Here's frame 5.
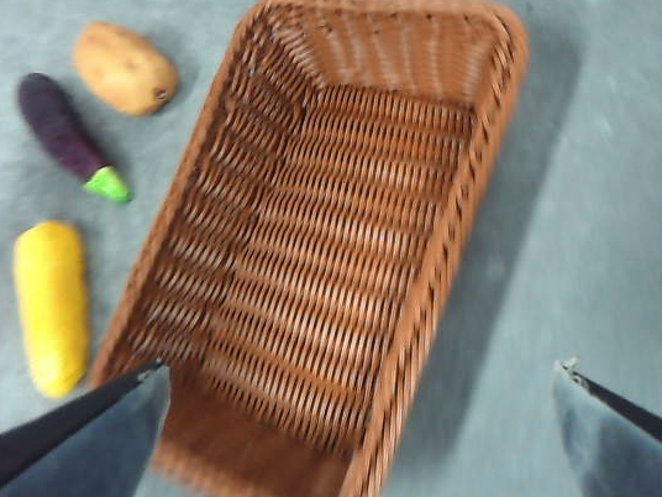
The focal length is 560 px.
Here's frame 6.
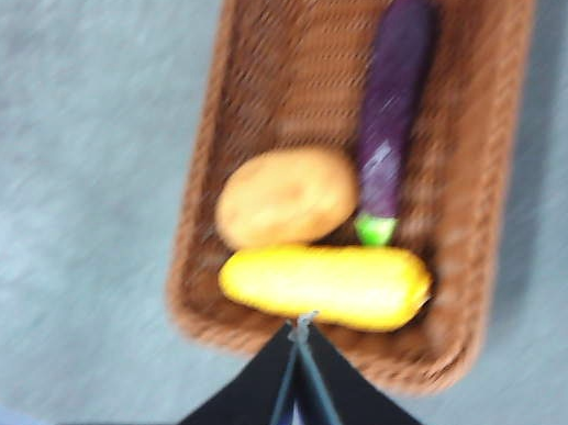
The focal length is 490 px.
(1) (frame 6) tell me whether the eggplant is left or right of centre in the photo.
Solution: right
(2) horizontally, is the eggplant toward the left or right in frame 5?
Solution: left
